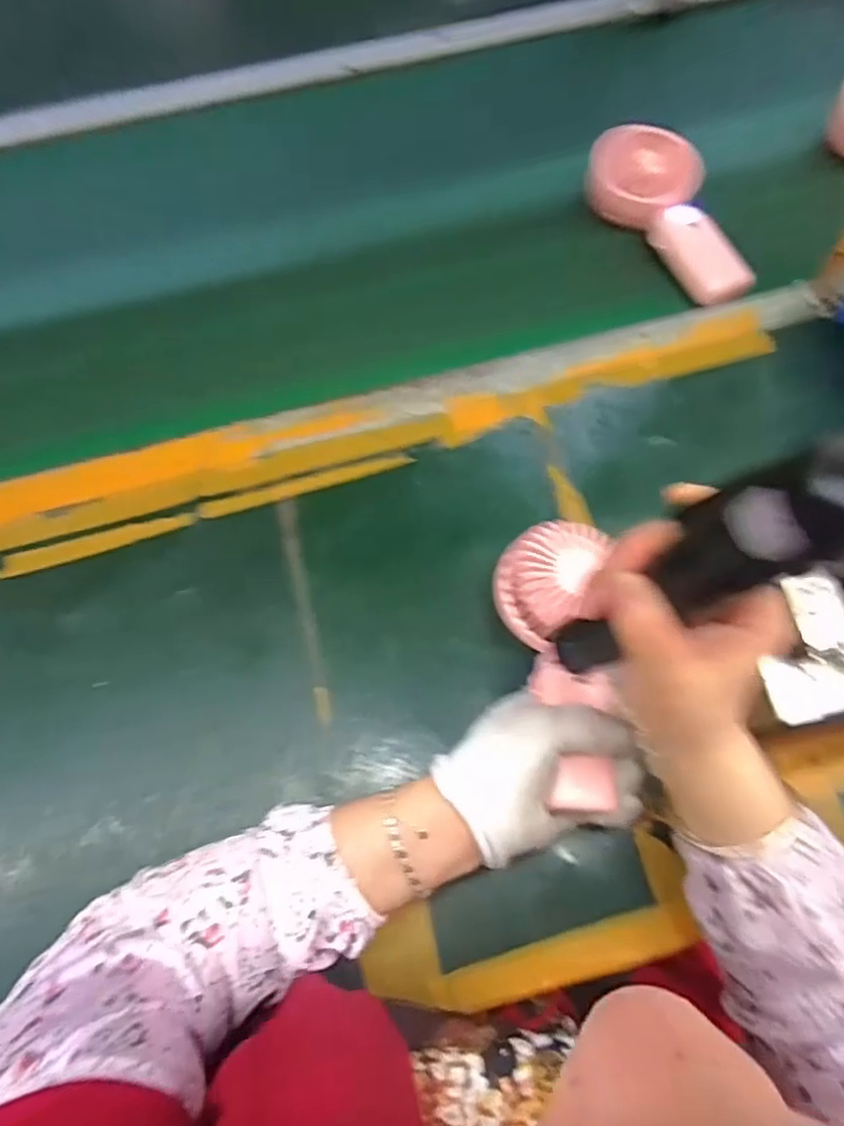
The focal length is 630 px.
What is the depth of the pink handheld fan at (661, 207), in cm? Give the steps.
Opposite edges: (595, 140), (755, 284)
Real span ~ 18.8 cm
Apparent span = sqrt((755 - 595)**2 + (284 - 140)**2) = 215 px
Distance = focal length * real span / apparent span = 630 * 18.8 / 215 = 55.1 cm
